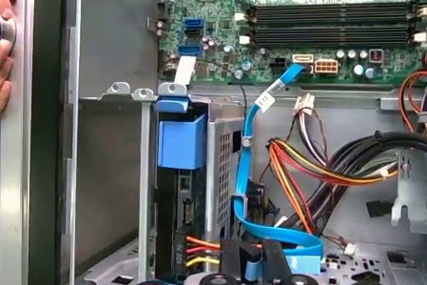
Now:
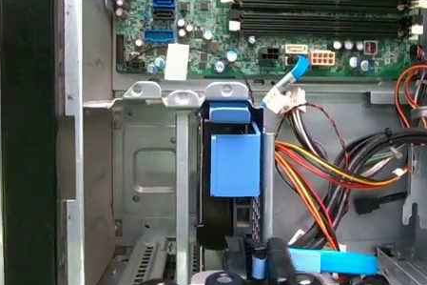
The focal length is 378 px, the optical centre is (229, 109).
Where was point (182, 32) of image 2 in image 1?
[205, 47]
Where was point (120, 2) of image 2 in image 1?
[160, 24]
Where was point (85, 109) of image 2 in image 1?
[81, 100]
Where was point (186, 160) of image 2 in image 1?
[148, 139]
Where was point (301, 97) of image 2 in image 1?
[309, 102]
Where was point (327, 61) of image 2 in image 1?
[331, 69]
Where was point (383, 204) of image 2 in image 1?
hidden
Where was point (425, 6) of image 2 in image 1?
out of view
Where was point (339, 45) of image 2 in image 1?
[342, 54]
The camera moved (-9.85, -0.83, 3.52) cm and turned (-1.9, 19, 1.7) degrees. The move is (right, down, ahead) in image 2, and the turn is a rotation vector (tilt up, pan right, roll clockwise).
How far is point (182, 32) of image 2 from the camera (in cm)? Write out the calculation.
In image 1: (205, 47)
Lens distortion: small
Corrected for the turn = (205, 47) rotated by (1.9, -19, -1.7) degrees = (69, 31)
Shift in x = 69 − 182 = -113 px
Pixels from centre = 69 − 229 = -160 px
Depth = (focal length × move right − pixels from centre × move ahead) / shift = (378 × (-9.85) − (-160) × 3.52) / (-113) = (-3723.3 − (-563.2)) / (-113) = -3160.1 / (-113) = 28.0 cm
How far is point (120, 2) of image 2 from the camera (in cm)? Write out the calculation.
In image 1: (160, 24)
Lens distortion: small
Corrected for the turn = (160, 24) rotated by (1.9, -19, -1.7) degrees = (12, 3)
Shift in x = 12 − 120 = -108 px
Pixels from centre = 12 − 229 = -217 px
Depth = (focal length × move right − pixels from centre × move ahead) / shift = (378 × (-9.85) − (-217) × 3.52) / (-108) = (-3723.3 − (-763.84)) / (-108) = -2959.46 / (-108) = 27.4 cm
